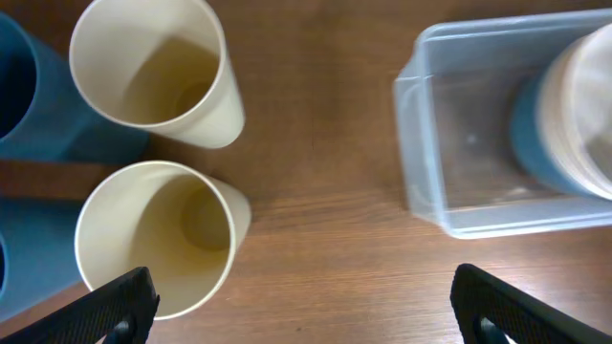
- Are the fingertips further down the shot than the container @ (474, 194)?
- Yes
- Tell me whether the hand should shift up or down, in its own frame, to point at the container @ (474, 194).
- Down
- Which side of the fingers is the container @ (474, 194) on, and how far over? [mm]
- Right: 196 millimeters
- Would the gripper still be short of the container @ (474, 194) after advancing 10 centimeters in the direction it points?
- Yes
